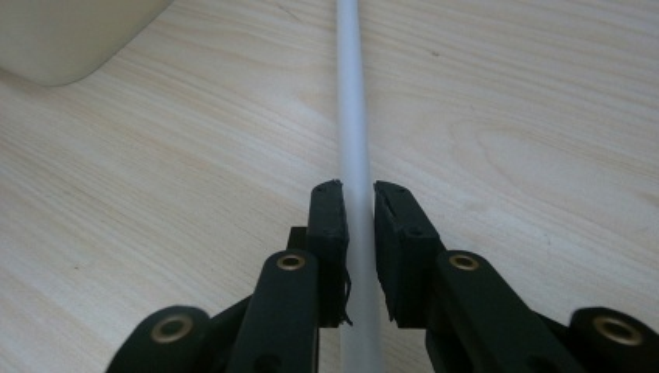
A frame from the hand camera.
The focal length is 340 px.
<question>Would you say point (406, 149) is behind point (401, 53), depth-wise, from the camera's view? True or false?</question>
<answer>False.</answer>
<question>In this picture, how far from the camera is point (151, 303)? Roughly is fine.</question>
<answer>5 inches.</answer>
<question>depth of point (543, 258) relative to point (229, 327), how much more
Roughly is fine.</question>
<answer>3 inches.</answer>
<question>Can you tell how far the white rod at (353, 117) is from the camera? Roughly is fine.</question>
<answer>6 inches.</answer>
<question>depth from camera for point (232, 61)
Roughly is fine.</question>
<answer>7 inches.</answer>
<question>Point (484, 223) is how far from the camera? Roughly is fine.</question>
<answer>5 inches.</answer>
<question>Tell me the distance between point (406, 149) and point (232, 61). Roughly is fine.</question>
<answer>4 inches.</answer>
